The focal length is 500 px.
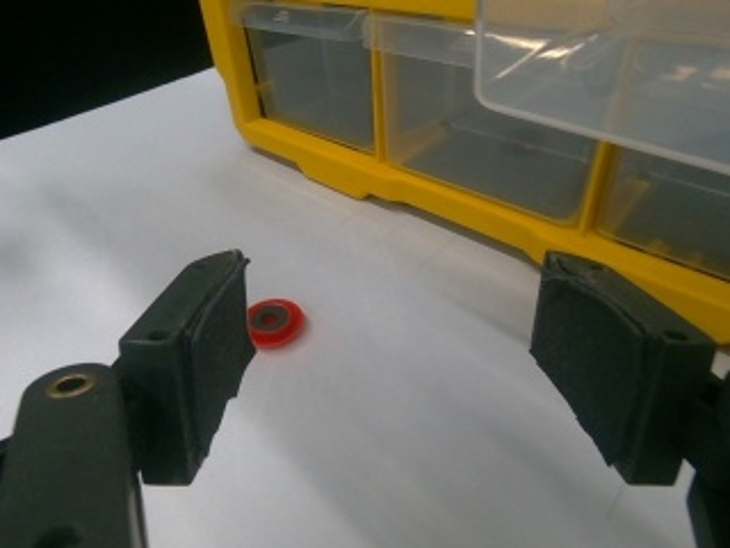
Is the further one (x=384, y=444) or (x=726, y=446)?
(x=384, y=444)

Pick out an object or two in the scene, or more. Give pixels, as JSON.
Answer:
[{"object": "red ring", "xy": [274, 320]}]

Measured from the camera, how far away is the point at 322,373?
206 mm

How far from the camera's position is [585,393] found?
0.285ft

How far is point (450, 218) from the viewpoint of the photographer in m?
0.266

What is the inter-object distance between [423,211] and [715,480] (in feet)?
0.781

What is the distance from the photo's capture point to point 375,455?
0.176 m

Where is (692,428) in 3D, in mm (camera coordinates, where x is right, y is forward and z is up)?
(45, 69, -21)

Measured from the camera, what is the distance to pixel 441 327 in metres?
0.221

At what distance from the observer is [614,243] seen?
8.49 inches

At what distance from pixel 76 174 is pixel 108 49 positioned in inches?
19.54

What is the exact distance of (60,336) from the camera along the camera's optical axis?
0.231 metres

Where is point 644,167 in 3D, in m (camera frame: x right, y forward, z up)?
(0.108, 0.193, 0.041)

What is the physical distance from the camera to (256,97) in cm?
35.2

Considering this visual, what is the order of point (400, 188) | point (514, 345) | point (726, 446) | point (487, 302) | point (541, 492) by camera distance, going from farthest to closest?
point (400, 188) → point (487, 302) → point (514, 345) → point (541, 492) → point (726, 446)

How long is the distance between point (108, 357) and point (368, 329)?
117 millimetres

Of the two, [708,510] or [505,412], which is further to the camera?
[505,412]
